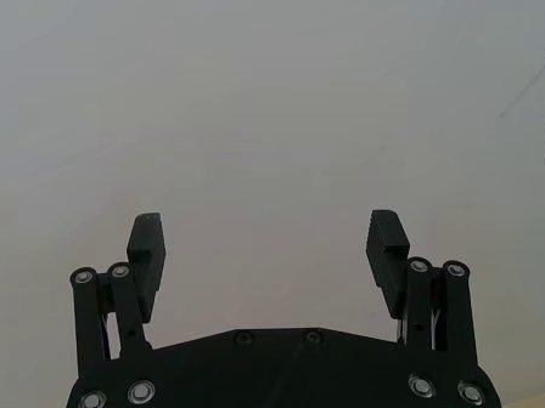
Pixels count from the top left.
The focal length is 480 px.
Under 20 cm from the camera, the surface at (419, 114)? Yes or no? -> no
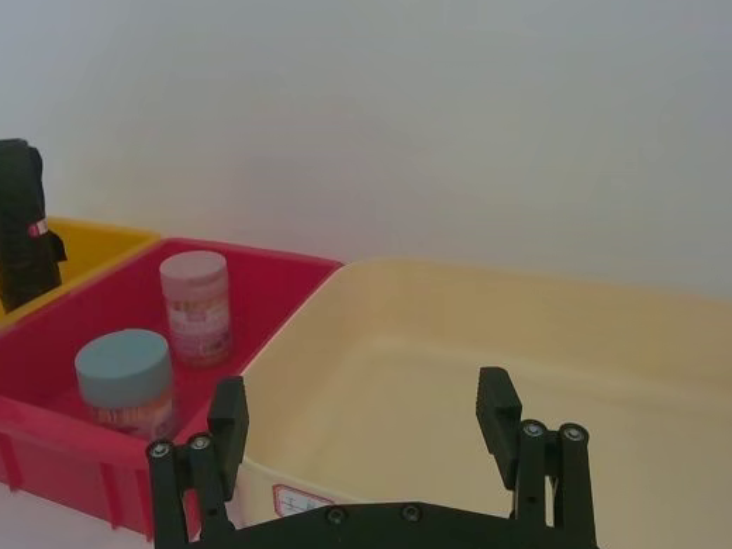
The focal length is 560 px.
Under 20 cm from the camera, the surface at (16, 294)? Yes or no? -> no
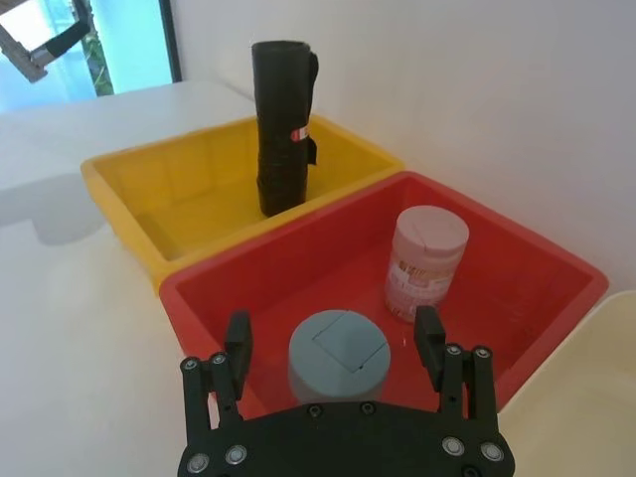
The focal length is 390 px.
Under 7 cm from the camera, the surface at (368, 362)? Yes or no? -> no
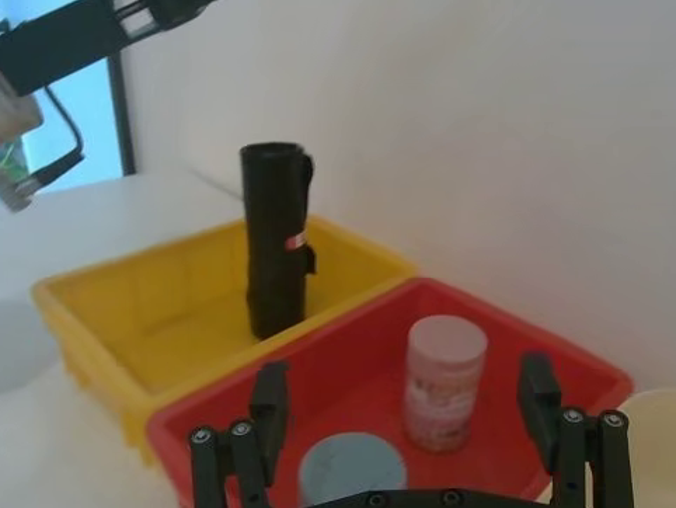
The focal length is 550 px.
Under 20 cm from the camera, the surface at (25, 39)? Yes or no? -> no
